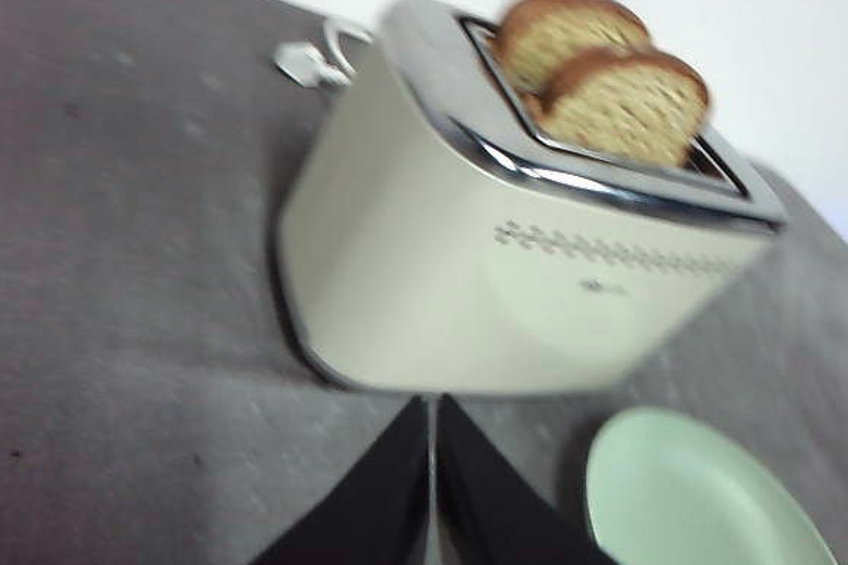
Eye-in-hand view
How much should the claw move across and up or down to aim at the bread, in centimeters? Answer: Correction is 9.4 cm right and 2.1 cm up.
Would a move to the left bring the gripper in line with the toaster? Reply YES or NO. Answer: NO
